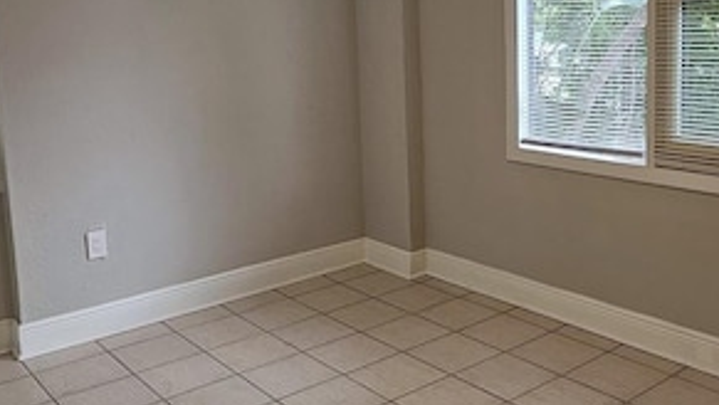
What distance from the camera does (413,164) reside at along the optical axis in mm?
4050

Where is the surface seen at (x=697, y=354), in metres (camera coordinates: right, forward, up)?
(1.36, 2.94, -0.60)

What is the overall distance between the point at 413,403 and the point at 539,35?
171 centimetres

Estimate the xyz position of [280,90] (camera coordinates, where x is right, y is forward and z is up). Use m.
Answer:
(-0.40, 3.99, 0.60)

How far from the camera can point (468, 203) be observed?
3.87m

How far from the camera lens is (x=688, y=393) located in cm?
277

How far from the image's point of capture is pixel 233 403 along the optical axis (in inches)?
118

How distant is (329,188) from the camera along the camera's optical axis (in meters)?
4.28

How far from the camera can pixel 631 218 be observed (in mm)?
3079

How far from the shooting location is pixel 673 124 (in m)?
2.84

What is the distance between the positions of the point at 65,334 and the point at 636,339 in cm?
251

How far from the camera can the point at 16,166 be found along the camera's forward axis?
10.9 feet

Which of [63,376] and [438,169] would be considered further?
[438,169]

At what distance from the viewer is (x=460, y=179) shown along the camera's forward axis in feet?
12.7

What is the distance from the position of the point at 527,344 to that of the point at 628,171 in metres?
0.87

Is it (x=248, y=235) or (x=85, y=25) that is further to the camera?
(x=248, y=235)

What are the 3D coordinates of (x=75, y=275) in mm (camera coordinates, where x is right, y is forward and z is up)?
(-1251, 3590, -306)

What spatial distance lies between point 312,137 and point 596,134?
5.27ft

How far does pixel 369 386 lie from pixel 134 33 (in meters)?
1.89

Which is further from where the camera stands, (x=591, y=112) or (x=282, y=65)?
(x=282, y=65)

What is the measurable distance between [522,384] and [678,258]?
80 centimetres
